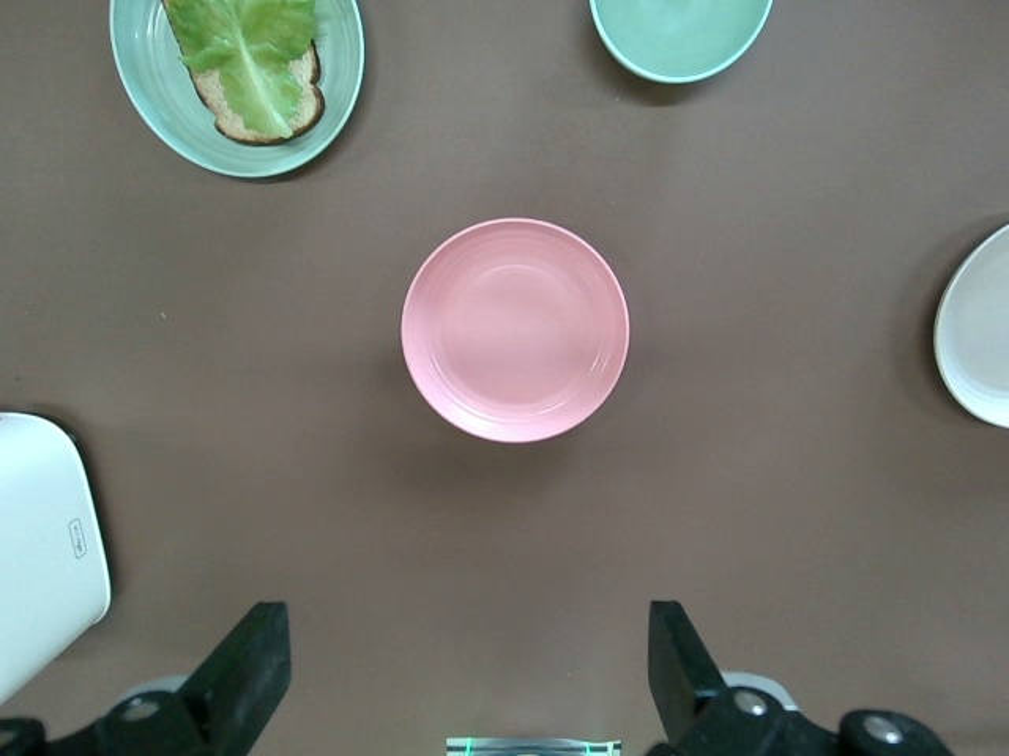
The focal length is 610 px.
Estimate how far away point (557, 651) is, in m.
0.643
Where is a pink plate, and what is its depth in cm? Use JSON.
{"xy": [516, 329], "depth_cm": 55.6}
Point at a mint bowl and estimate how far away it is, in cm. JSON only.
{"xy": [667, 40], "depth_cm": 47.9}
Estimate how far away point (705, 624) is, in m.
0.631
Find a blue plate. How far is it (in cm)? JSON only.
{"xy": [145, 48], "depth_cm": 49.1}
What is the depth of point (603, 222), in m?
0.532
